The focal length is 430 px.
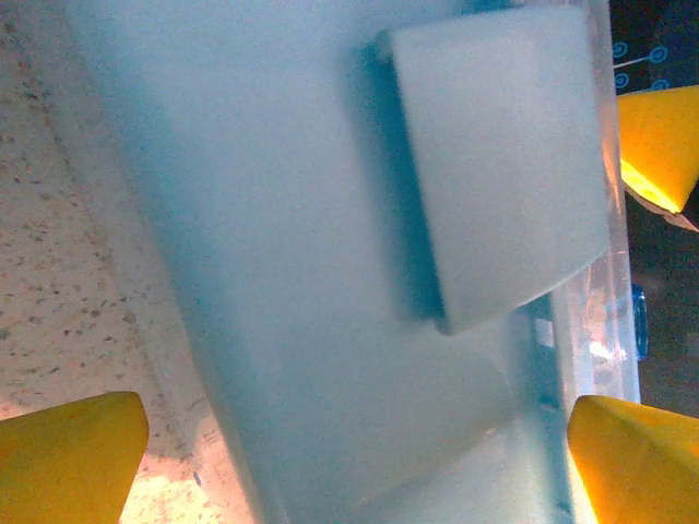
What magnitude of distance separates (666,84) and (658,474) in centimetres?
59.7

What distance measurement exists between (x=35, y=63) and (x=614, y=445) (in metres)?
0.208

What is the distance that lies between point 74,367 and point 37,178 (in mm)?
72

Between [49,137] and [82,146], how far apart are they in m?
0.011

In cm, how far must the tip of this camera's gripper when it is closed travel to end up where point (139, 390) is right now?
12.6

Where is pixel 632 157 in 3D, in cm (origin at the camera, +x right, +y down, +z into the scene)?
(12.3, -4.5, 18.2)

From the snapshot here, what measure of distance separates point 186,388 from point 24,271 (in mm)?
81

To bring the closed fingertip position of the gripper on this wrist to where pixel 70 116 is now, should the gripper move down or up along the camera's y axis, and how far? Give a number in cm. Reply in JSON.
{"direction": "up", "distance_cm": 9.0}

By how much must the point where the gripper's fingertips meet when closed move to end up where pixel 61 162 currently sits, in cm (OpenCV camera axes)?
(-11.0, -7.2, 6.6)

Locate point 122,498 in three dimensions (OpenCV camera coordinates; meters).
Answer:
(-0.047, 0.049, 0.087)

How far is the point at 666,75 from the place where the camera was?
499 mm

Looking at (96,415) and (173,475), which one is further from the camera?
(173,475)

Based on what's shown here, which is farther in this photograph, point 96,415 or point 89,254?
point 89,254

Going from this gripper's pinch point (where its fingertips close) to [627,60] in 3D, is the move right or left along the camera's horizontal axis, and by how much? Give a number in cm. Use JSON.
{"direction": "right", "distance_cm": 34.2}

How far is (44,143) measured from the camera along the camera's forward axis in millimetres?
155

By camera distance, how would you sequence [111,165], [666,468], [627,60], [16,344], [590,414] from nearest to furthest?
[666,468] → [590,414] → [16,344] → [111,165] → [627,60]

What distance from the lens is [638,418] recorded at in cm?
7.6

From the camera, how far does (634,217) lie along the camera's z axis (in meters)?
0.555

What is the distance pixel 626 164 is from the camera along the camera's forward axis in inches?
7.25

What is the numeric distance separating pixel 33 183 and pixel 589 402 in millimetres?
185

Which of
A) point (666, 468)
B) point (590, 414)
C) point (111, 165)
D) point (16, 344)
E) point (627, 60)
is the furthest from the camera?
point (627, 60)

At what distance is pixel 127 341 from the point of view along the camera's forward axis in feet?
0.576

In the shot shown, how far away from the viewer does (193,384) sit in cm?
19.7

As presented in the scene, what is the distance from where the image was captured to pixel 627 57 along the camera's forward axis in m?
0.518

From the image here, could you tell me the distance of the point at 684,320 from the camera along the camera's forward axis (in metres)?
0.547

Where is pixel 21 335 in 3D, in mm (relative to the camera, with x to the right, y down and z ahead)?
(-116, 26, 149)

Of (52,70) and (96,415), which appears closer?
(96,415)
